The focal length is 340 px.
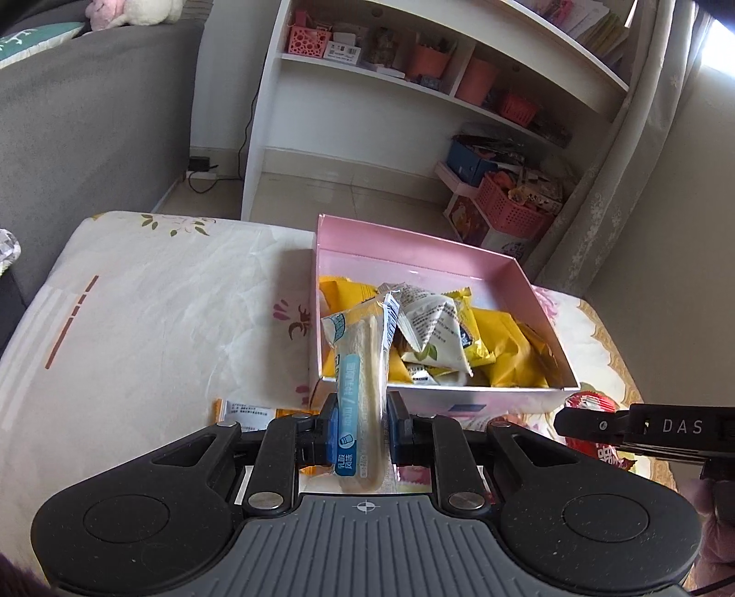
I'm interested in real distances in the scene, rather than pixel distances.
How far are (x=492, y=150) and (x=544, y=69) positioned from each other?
0.416m

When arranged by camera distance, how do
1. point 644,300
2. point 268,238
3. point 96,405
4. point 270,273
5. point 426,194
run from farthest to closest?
point 426,194
point 644,300
point 268,238
point 270,273
point 96,405

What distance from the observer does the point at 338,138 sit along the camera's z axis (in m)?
1.063

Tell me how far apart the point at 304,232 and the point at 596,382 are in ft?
1.366

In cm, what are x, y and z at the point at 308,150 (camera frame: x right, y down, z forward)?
(-20.9, -58.6, 108.4)

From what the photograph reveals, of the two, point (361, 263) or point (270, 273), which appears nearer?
point (270, 273)

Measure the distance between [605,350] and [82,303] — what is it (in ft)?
2.149

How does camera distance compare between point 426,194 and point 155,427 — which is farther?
point 426,194

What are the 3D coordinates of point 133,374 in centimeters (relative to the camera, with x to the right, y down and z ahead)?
(-18.1, 4.3, 21.7)

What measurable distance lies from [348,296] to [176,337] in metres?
0.149

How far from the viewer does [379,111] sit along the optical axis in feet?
3.280

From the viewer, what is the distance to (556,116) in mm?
924

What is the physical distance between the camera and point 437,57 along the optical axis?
76.6cm

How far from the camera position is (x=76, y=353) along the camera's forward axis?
8.06 inches

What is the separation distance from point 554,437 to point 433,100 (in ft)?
3.601

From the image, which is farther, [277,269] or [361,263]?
[361,263]

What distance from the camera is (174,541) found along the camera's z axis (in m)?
0.043

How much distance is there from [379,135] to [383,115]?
0.077 meters

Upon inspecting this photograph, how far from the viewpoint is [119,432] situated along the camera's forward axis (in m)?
0.186

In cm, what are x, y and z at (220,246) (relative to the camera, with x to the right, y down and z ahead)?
(-15.6, -7.5, 33.3)

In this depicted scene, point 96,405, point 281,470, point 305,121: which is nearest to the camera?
point 281,470

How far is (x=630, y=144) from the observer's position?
1.928 feet

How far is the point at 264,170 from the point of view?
3.580 ft
